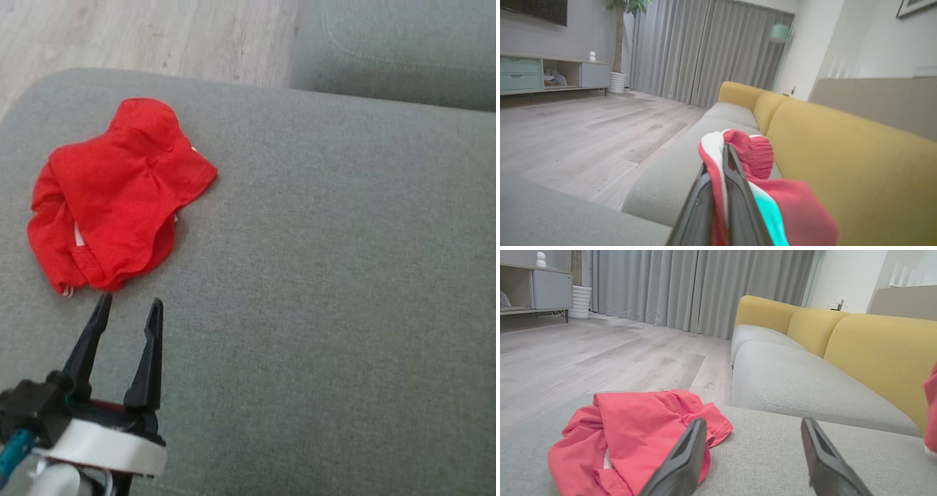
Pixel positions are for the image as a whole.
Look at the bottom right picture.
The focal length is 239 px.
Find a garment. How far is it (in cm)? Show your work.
Location: (635, 441)
Edges: (551, 473), (721, 413)
Apparent size = sqrt((721 - 551)^2 + (473 - 413)^2) = 180 px
Physical size ≈ 20.6 cm
Distance from the camera = focal length * physical size / apparent size = 239 * 20.6 / 180 = 27.4 cm
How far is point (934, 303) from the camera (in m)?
1.228
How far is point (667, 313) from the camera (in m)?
3.482
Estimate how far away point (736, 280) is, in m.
3.407
